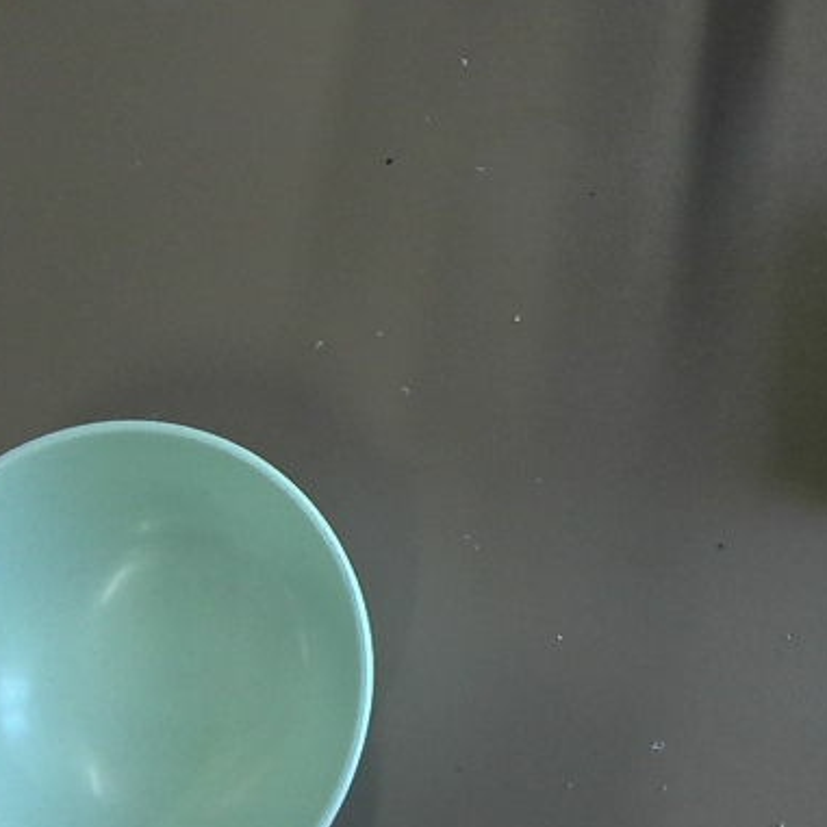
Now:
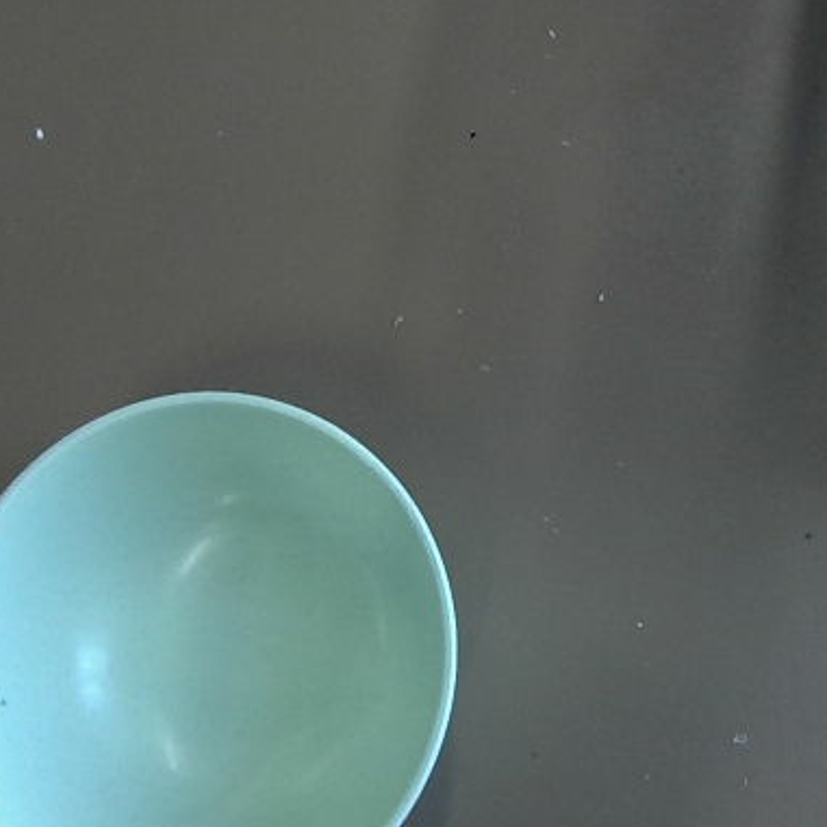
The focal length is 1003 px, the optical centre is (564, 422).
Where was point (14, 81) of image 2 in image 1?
out of view
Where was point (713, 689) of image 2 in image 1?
[631, 697]
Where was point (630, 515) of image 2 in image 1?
[548, 530]
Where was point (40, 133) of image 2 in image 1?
out of view
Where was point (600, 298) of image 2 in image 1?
[515, 319]
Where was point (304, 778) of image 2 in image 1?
[231, 800]
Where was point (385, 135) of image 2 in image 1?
[301, 163]
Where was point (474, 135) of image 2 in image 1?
[389, 162]
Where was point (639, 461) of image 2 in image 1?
[556, 477]
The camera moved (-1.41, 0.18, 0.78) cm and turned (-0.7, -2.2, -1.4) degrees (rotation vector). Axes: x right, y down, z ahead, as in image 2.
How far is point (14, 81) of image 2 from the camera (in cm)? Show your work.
Match in image 1: out of view, so can't triangulate
Depth by eye ≈ 34.9 cm
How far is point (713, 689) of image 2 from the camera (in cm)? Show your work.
Match in image 1: (631, 697)
Lens distortion: small
Without the rotation = (631, 697) rotated by (0.7, 2.2, 1.4) degrees = (663, 687)
Shift in x = 663 - 713 = -50 px
Pixels from centre = 663 - 564 = 99 px
Depth = (focal length × move right - pixels from centre × move ahead) / shift = (1003 × (-1.41) - 99 × 0.78) / (-50) = (-1414.23 - 77.22) / (-50) = -1491.45 / (-50) = 29.8 cm
